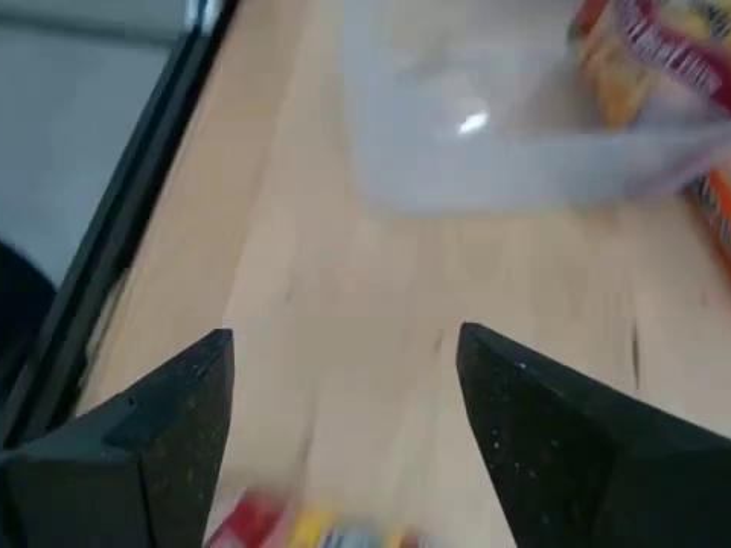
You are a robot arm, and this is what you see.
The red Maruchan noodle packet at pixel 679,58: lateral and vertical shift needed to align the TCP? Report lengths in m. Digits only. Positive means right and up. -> 0.159, 0.068
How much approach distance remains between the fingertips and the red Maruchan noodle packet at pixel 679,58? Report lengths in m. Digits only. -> 0.141
